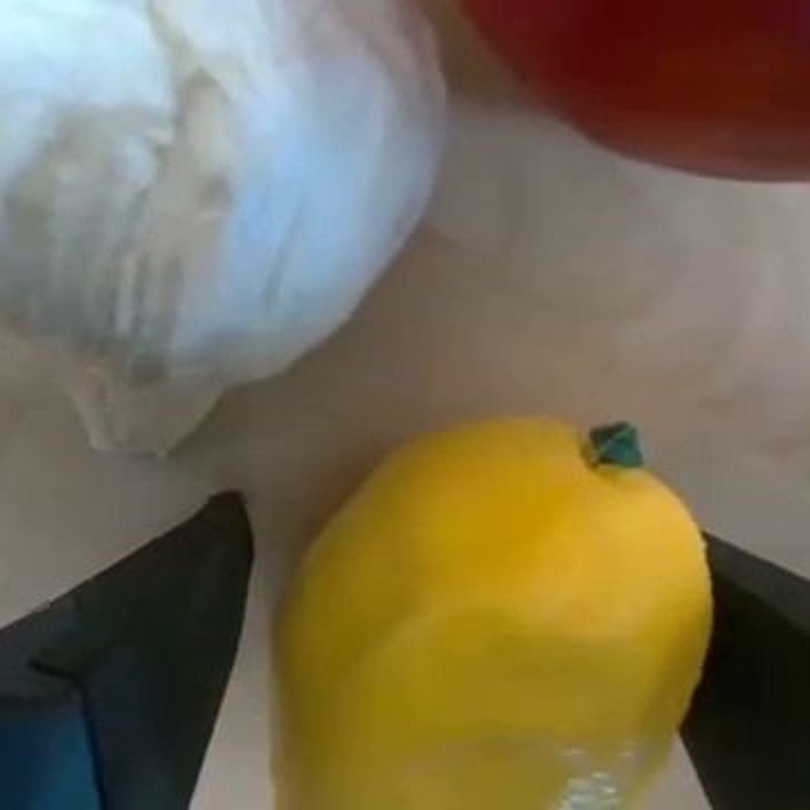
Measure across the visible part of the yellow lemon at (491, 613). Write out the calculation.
True size ≈ 4.7 cm
Endpoints: (284, 613), (712, 613)
Size in the image = 712 − 284 = 428 px
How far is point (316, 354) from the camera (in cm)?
9.8
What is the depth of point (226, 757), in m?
0.130
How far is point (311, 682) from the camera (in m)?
0.080
